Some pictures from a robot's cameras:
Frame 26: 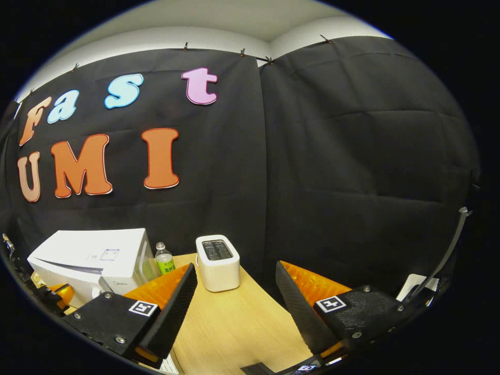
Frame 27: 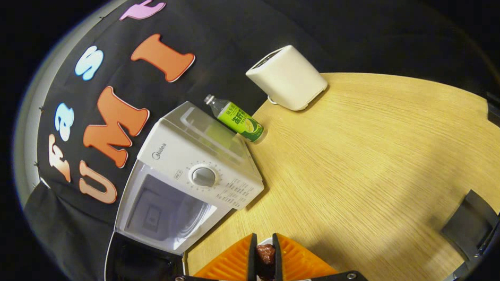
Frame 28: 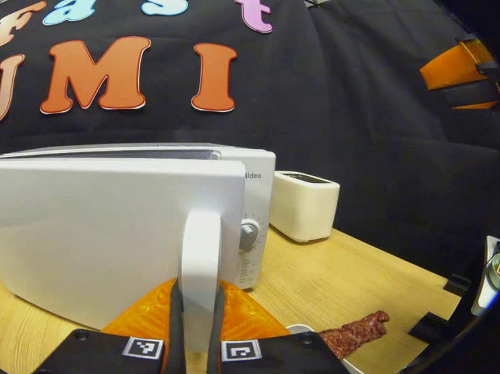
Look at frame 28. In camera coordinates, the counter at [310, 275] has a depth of 357 millimetres.
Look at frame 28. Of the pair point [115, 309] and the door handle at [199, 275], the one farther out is point [115, 309].
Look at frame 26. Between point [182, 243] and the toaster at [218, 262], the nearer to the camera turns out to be the toaster at [218, 262].
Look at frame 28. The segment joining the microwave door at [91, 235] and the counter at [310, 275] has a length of 354 millimetres.
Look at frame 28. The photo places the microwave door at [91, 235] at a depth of 121 millimetres.
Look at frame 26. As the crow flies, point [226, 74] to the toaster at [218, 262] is 1104 millimetres.
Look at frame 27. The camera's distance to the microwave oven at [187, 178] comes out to 266 millimetres.
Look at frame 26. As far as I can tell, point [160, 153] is 680 millimetres from the camera.
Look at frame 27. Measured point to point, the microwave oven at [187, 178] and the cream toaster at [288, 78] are 312 millimetres apart.
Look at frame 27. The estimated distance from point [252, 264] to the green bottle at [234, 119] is 408 millimetres.
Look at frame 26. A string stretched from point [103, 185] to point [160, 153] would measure 330 millimetres.
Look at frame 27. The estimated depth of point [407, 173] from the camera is 132 millimetres.
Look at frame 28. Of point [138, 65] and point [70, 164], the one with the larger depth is point [138, 65].
